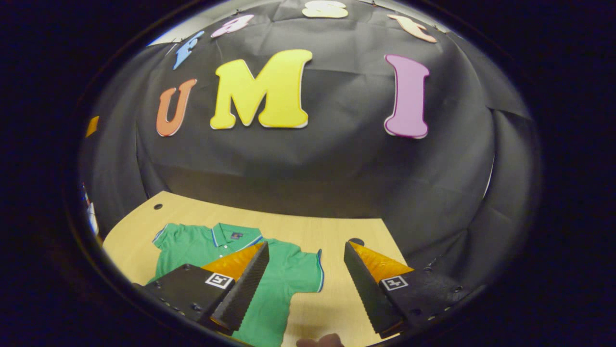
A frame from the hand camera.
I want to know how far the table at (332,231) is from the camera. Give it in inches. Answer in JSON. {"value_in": 20}
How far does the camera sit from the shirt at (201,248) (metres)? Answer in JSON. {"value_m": 0.32}
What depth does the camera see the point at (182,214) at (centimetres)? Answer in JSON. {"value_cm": 46}
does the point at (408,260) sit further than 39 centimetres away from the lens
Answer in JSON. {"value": true}
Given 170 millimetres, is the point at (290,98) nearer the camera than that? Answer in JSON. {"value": false}
